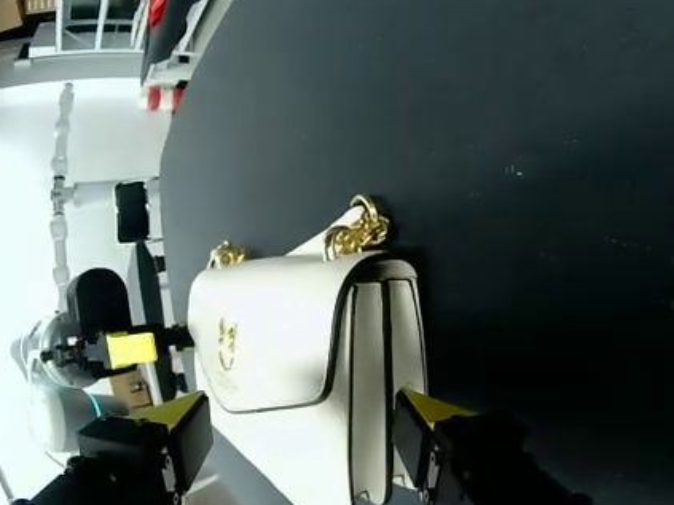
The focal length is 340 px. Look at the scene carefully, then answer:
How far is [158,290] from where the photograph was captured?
1205 mm

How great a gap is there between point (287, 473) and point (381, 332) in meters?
0.097

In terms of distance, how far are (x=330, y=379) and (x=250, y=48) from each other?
29.7 centimetres

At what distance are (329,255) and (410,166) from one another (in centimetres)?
5.7

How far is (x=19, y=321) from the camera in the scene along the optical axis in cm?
171.5

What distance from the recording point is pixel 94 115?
8.143ft

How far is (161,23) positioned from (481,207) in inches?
41.61

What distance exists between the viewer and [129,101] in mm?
2750

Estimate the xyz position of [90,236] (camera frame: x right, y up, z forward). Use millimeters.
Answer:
(-2028, 160, 2250)

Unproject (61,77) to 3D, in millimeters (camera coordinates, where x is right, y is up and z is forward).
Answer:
(-2658, 1830, 2170)

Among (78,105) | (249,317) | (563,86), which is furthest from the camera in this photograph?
(78,105)

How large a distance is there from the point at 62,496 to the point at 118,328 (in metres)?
0.308

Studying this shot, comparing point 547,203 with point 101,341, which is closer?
point 547,203

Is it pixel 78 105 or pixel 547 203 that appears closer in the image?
pixel 547 203

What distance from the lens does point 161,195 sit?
62.8 cm

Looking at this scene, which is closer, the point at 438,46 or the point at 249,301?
the point at 438,46

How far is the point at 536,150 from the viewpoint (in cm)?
10.5

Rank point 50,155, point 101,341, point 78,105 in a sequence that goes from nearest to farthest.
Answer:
point 101,341, point 50,155, point 78,105

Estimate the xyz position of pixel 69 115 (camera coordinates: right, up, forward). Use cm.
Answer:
(-180.2, 99.4, 164.0)

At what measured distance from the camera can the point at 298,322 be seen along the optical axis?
134 millimetres

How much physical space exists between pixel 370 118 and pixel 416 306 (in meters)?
0.099

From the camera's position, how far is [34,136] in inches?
78.12

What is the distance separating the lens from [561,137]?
96mm
